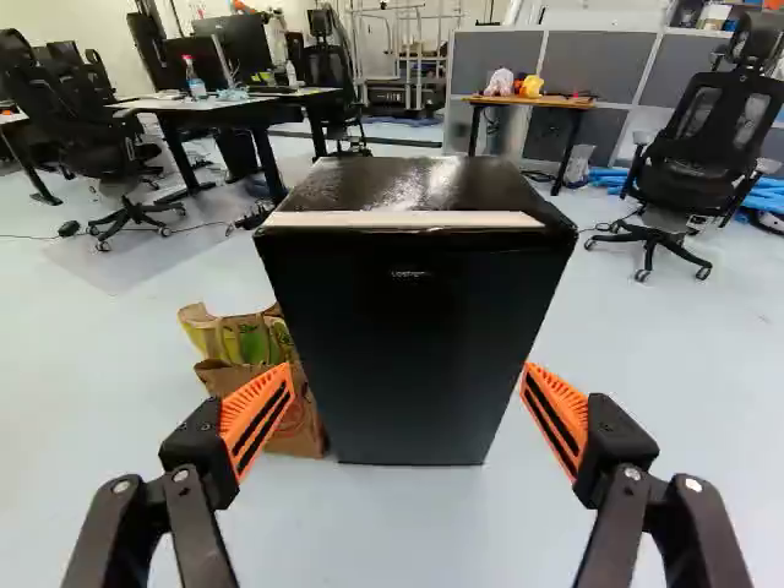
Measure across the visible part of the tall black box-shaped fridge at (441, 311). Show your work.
True size ≈ 43.4 cm
Endpoints: (283, 311), (545, 311)
Size in pixels = 545 - 283 = 262 px
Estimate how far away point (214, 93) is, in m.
1.975
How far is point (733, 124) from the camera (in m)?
1.196
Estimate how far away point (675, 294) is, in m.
1.511
